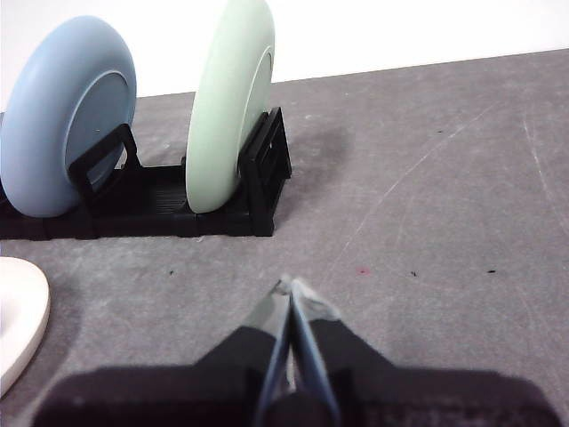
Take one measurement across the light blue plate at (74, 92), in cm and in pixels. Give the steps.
True size ≈ 17.8 cm
Edges: (8, 198), (117, 34)
Size in pixels = √((117 - 8)² + (198 - 34)²) = 197 px
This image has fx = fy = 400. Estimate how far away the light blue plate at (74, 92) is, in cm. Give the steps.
Depth = focal length × true size / size in pixels = 400 × 17.8 / 197 = 36.1 cm
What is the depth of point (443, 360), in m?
0.24
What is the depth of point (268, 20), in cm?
32.2
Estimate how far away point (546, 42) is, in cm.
66.0
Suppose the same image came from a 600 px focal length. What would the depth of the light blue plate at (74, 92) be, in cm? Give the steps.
Depth = focal length × true size / size in pixels = 600 × 17.8 / 197 = 54.2 cm
